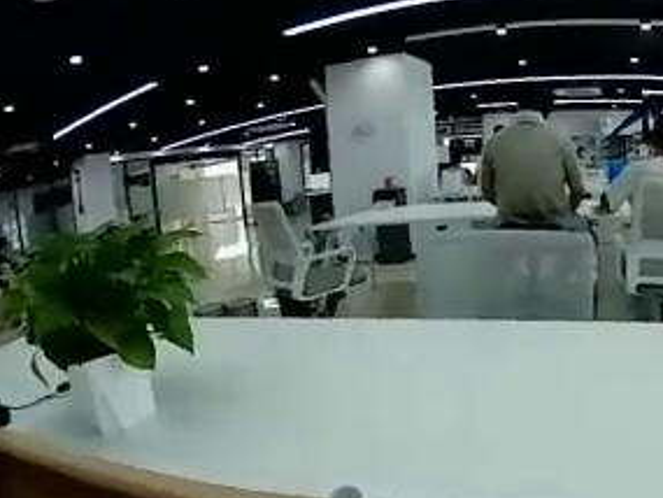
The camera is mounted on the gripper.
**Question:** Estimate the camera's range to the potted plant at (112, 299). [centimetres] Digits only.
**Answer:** 68

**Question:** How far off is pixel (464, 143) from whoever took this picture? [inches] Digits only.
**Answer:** 221

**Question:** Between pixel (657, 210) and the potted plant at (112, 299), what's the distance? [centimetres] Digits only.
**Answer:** 217

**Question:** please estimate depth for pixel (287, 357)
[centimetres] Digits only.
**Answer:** 94

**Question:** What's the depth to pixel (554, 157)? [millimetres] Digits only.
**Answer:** 2348

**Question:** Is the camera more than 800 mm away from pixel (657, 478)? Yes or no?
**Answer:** no

